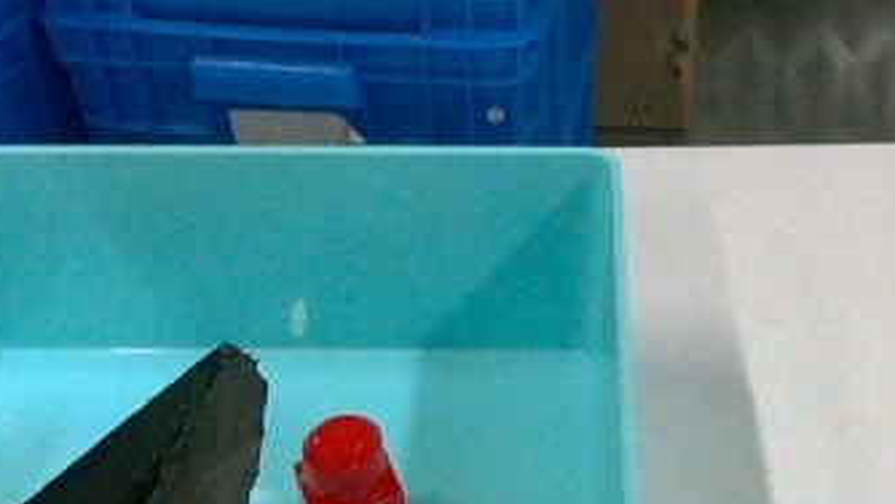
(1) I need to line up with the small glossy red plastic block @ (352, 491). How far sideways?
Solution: left 9.2 cm
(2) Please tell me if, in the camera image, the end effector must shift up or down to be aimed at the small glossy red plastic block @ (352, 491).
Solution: down
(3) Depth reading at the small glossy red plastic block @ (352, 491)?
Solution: 35.3 cm
